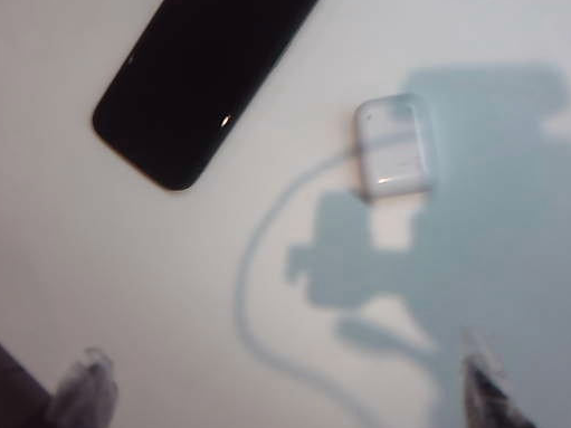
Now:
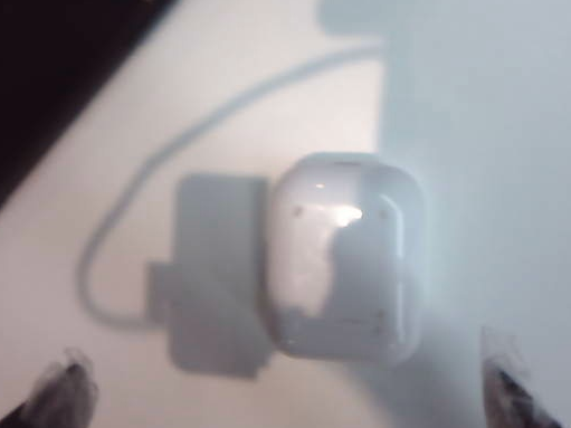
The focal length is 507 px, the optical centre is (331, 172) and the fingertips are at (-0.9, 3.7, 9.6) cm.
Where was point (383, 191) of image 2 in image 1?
[408, 100]
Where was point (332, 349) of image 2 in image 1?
[398, 184]
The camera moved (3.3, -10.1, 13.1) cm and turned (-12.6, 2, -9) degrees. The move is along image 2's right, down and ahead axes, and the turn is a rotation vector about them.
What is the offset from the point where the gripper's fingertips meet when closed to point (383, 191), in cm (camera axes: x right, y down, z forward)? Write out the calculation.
In image 1: (408, 100)
Lens distortion: small
With the camera's turn undone = (408, 100) rotated by (12.6, -2, 9) degrees = (414, -6)
Shift in y = -6 - 191 = -197 px
Pixels from centre = -6 - 172 = -178 px
Depth = (focal length * move down - pixels from centre * move ahead) / shift = (507 * (-10.1) - (-178) * 13.1) / (-197) = (-5120.7 - (-2331.8)) / (-197) = -2788.9 / (-197) = 14.2 cm
Right of the camera = (x - centre x) * depth / focal length = (383 - 331) * 14.2 / 507 = 1.5 cm
Down from the camera = (y - centre y) * depth / focal length = (191 - 172) * 14.2 / 507 = 0.5 cm
Offset = (right, down, depth) - fingertips = (1.5, 0.5, 14.2) - (-0.9, 3.7, 9.6) = (2.4, -3.2, 4.6) cm
If I closed now, would that point be between the fingertips? no
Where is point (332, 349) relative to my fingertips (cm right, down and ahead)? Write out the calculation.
In image 1: (398, 184)
Lens distortion: small
With the camera's turn undone = (398, 184) rotated by (12.6, -2, 9) degrees = (387, 81)
Shift in y = 81 - 349 = -268 px
Pixels from centre = 81 - 172 = -91 px
Depth = (focal length * move down - pixels from centre * move ahead) / shift = (507 * (-10.1) - (-91) * 13.1) / (-268) = (-5120.7 - (-1192.1)) / (-268) = -3928.6 / (-268) = 14.7 cm
Right of the camera = (x - centre x) * depth / focal length = (332 - 331) * 14.7 / 507 = 0.0 cm
Down from the camera = (y - centre y) * depth / focal length = (349 - 172) * 14.7 / 507 = 5.1 cm
Offset = (right, down, depth) - fingertips = (0.0, 5.1, 14.7) - (-0.9, 3.7, 9.6) = (0.9, 1.4, 5.1) cm
If I closed now, would that point be between the fingertips? no
